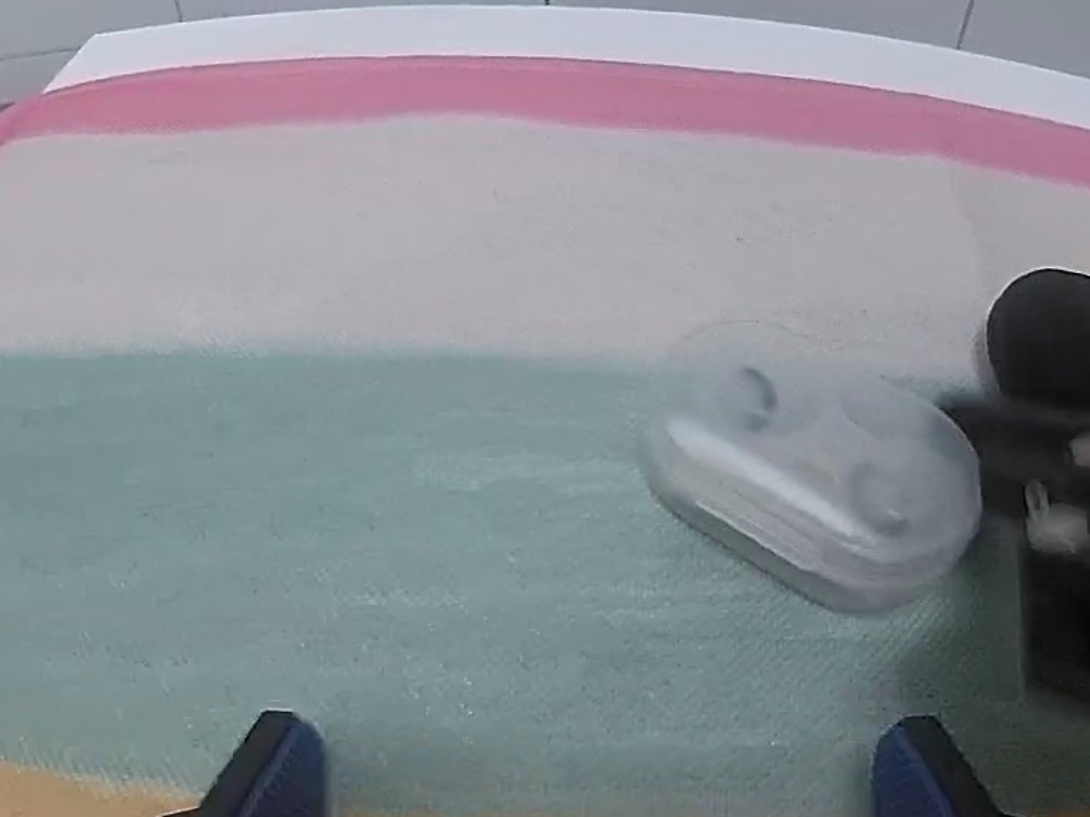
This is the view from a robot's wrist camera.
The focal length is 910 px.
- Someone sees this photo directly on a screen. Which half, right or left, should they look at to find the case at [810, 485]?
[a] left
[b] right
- [b]
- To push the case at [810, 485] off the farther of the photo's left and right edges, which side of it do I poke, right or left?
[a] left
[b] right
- [b]
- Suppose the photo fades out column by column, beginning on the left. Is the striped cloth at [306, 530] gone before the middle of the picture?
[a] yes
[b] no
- [a]
